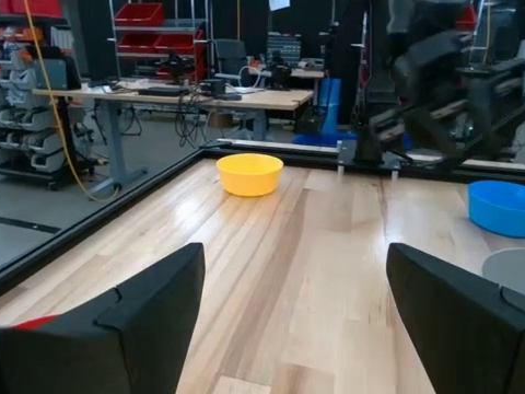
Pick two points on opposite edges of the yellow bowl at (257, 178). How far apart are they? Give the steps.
True size ≈ 10.1 cm
Opposite edges: (220, 175), (279, 175)
Apparent size = 279 - 220 = 59 px
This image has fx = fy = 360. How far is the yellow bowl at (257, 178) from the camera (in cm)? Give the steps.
Distance = focal length × true size / apparent size = 360 × 10.1 / 59 = 61.6 cm
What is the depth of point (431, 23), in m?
0.423
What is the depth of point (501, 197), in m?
0.569
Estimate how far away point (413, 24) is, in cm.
43.4
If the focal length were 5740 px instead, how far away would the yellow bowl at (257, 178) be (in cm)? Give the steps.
Distance = focal length × true size / apparent size = 5740 × 10.1 / 59 = 982.6 cm
